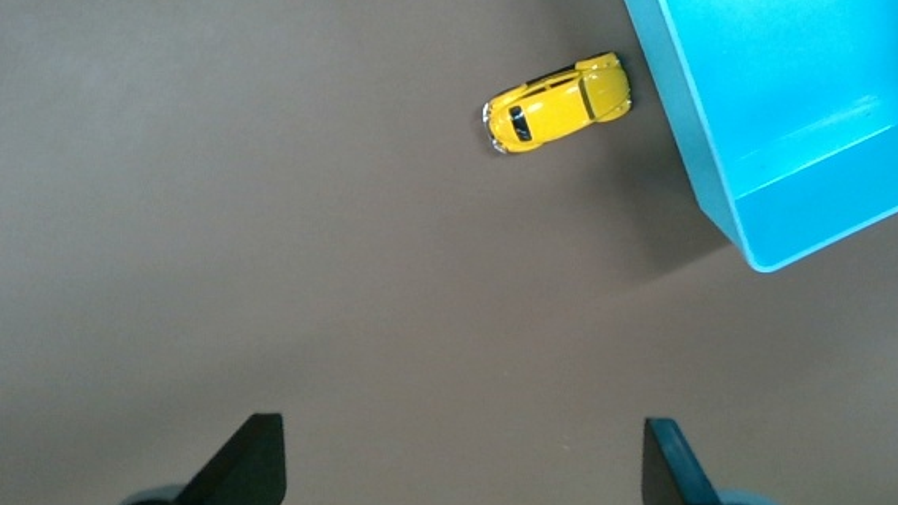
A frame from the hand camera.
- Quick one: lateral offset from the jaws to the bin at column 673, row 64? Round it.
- 5 inches right
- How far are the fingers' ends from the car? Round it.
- Approx. 12 inches
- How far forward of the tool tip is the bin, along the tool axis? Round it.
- Approx. 9 inches
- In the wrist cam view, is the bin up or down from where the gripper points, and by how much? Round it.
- 5 inches up
